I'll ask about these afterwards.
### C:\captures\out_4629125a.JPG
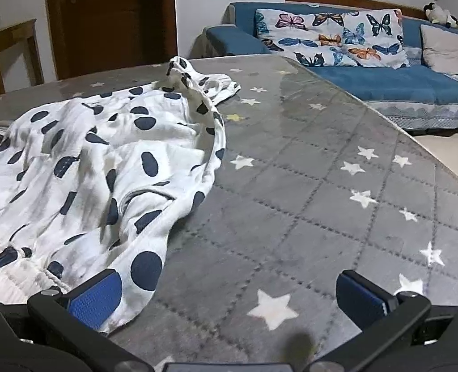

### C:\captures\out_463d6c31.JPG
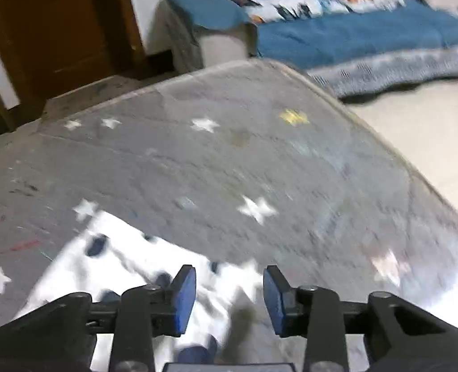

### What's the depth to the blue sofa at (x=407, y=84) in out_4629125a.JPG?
68.8 inches.

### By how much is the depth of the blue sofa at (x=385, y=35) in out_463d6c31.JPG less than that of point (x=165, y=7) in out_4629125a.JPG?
24.2 inches.

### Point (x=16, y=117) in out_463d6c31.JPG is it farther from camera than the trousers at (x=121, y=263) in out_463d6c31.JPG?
Yes.

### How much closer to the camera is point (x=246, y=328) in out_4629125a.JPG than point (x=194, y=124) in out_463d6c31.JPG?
5.9 inches.

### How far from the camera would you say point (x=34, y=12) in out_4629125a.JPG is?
67.8 inches.

